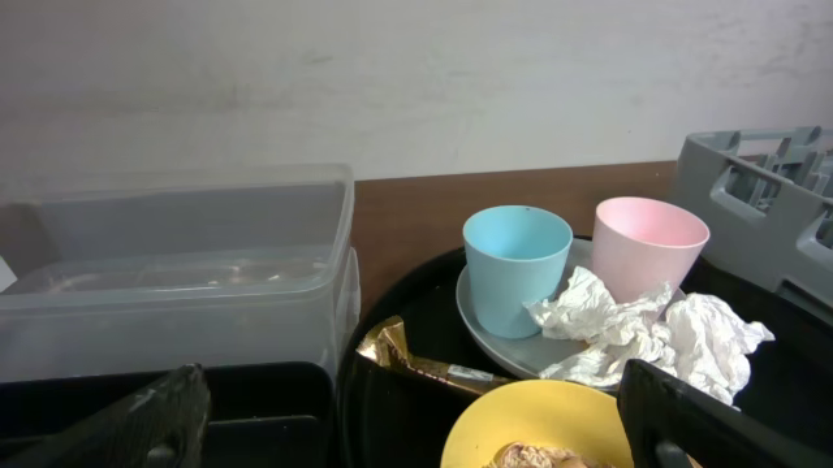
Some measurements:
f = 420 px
Before approaching the black tray @ column 400, row 410, the arm must first move 0.4 in left and 6.2 in down.
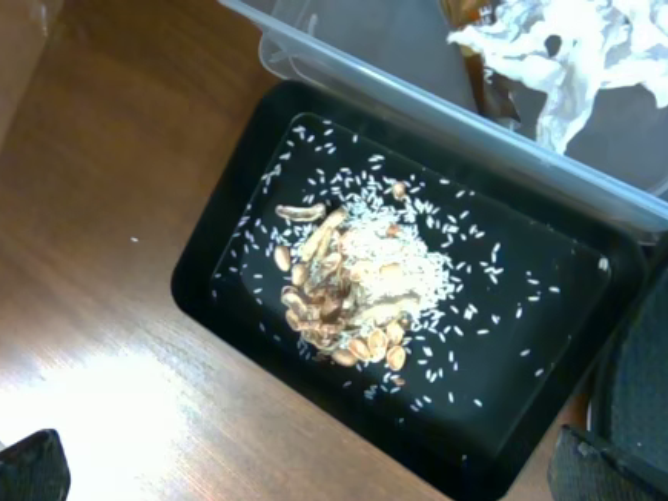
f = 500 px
Before approaching the white tissue @ column 627, row 37, the arm must first move 7.0 in right and 2.8 in up.
